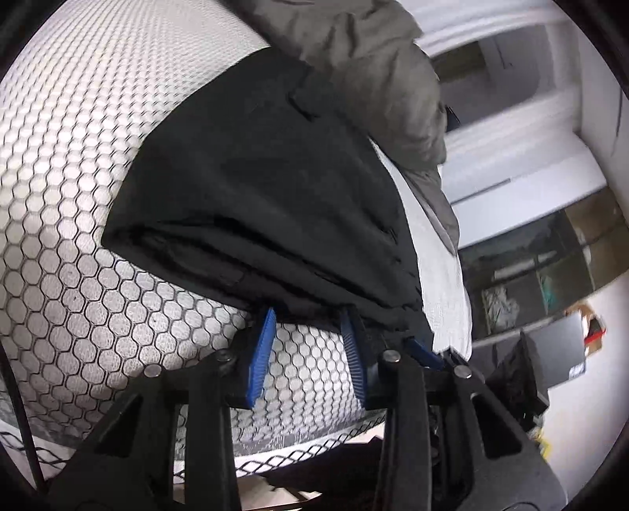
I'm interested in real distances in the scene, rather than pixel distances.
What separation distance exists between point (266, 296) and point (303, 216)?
5.8 cm

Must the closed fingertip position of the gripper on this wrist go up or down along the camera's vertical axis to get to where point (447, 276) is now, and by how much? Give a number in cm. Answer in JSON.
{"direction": "down", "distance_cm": 6.6}

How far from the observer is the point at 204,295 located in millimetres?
129

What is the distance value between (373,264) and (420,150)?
57.5 cm

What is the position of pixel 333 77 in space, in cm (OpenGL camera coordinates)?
(5.6, 37.7, -43.0)

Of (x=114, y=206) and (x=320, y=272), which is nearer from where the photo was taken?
(x=114, y=206)

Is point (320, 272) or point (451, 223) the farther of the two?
point (451, 223)

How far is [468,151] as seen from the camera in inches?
78.91

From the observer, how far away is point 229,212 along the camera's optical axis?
4.62 inches

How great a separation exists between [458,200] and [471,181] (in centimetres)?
27.0

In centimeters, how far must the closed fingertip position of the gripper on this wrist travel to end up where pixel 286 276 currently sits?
2.5

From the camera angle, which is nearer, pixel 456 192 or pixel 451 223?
pixel 451 223

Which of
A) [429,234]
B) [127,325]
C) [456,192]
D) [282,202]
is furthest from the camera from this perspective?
[456,192]

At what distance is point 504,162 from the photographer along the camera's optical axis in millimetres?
1803

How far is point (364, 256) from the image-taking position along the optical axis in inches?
7.88

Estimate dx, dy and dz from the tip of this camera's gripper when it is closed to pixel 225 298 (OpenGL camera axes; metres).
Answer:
(-0.049, 0.005, -0.005)

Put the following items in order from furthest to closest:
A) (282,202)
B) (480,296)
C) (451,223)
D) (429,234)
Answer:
(480,296)
(451,223)
(429,234)
(282,202)

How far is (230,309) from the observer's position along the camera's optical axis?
0.454ft

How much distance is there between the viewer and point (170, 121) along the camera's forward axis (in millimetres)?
112

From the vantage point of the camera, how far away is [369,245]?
20.6cm

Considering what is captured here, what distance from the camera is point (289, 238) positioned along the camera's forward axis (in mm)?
143

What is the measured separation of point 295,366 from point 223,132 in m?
0.168

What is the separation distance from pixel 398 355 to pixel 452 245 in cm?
101.9

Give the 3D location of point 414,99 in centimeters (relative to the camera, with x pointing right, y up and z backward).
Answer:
(27.0, 37.8, -48.2)

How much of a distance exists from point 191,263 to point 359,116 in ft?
1.812

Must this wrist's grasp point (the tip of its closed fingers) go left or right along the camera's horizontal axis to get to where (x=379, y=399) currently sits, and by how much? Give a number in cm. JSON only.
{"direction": "right", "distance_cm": 2.5}

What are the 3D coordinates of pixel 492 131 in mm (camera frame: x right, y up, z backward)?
(1973, 1254, -1768)
